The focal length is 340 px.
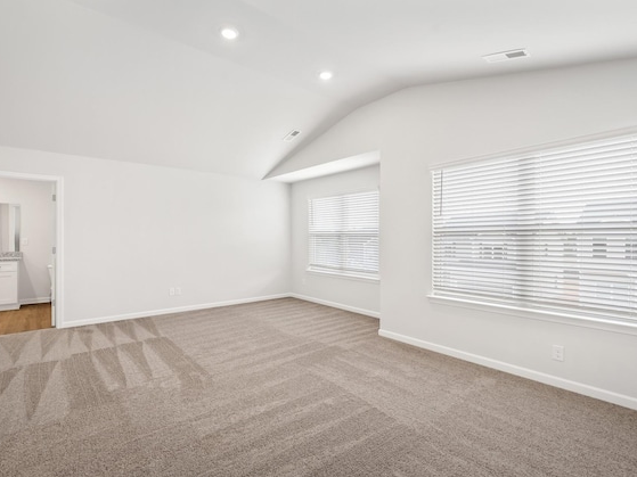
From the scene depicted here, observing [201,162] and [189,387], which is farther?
[201,162]

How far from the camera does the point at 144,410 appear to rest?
96.9 inches

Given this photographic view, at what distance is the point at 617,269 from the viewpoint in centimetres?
254

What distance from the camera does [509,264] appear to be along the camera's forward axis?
10.3 feet

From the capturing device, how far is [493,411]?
8.01 ft

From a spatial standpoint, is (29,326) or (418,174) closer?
(418,174)

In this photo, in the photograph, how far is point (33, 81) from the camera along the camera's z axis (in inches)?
132

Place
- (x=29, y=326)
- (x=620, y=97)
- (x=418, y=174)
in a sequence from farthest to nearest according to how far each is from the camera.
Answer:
(x=29, y=326), (x=418, y=174), (x=620, y=97)

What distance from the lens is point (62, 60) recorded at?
3.15 meters

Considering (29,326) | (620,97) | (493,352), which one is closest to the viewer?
(620,97)

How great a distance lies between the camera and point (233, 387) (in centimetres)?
282

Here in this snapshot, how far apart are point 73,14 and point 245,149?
2.79m

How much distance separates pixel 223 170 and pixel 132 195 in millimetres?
1493

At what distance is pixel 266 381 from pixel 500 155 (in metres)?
2.99

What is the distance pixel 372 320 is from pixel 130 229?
12.9ft

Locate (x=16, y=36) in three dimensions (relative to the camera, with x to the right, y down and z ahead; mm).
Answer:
(-2534, -1692, 2841)

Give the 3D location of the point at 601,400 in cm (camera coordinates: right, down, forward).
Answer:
(221, 126, 260)

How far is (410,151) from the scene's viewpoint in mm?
3890

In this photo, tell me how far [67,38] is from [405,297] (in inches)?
163

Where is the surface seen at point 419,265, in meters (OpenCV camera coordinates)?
(1.16, 0.32, 3.83)

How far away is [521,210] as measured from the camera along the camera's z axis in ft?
10.0

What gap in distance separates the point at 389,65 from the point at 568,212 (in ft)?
6.75

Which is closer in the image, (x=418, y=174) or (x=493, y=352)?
(x=493, y=352)
